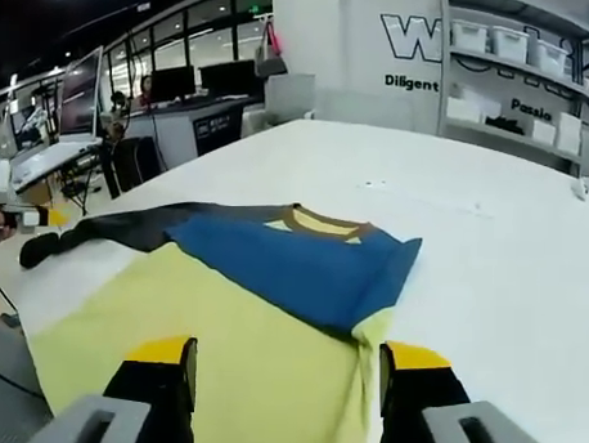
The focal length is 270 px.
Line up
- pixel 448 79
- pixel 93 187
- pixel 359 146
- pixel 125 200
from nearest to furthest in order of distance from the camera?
pixel 125 200
pixel 359 146
pixel 448 79
pixel 93 187

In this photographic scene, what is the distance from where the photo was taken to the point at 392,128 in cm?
109.9

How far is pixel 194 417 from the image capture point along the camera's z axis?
0.161 metres

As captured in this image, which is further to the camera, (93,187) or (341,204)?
(93,187)

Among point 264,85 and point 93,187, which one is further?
point 93,187

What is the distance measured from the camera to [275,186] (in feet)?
1.738

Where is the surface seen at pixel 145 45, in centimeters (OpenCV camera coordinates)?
(-276.6, -333.5, 376.6)

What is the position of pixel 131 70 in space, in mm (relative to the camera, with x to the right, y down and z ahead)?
(-3183, -3005, 4045)

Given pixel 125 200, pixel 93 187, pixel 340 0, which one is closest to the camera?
pixel 125 200

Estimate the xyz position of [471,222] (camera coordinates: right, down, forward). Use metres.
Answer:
(0.303, 0.002, 0.394)

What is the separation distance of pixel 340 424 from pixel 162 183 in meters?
0.588

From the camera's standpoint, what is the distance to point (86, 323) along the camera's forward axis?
227mm

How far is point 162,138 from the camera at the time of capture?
84.65 inches

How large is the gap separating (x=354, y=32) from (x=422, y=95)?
906 mm

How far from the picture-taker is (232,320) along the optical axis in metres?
0.251

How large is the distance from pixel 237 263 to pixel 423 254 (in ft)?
0.791

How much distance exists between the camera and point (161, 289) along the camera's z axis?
28.3 centimetres

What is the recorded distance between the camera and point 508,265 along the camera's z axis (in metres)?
0.293

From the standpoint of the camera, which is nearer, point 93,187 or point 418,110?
point 418,110

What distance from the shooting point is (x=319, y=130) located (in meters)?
0.956

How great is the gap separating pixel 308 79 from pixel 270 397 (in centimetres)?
240.4

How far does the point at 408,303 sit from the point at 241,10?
13.349 ft

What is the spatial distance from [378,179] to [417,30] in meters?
2.375
